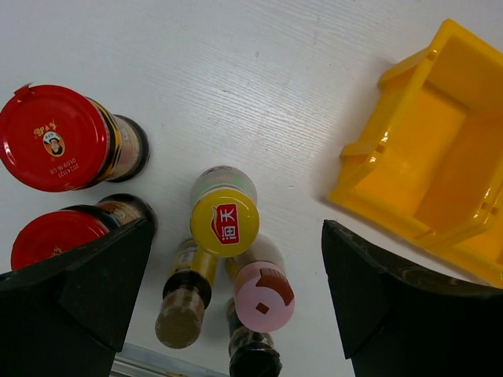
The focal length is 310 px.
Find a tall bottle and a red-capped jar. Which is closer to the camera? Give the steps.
Tall bottle: at (187, 288), depth ≈ 20.9 cm
Red-capped jar: at (64, 143), depth ≈ 18.7 cm
Compare the depths: 18.7 < 20.9
Closer: red-capped jar
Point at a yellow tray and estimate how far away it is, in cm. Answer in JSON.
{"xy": [421, 173], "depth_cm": 34.5}
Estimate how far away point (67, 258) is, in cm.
9.3
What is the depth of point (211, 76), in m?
0.321
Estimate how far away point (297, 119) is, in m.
0.331
